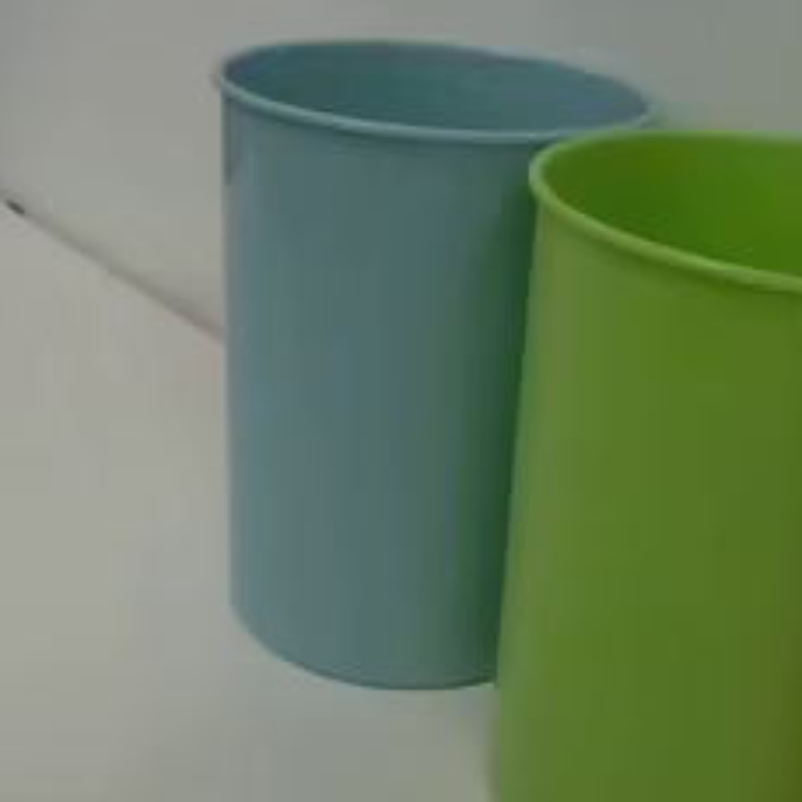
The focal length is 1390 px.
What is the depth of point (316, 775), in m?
0.497
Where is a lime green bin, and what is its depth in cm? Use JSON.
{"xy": [761, 481], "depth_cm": 36.7}
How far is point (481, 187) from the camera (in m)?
0.447
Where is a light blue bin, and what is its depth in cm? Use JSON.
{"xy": [376, 239], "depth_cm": 45.8}
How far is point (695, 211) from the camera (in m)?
0.480
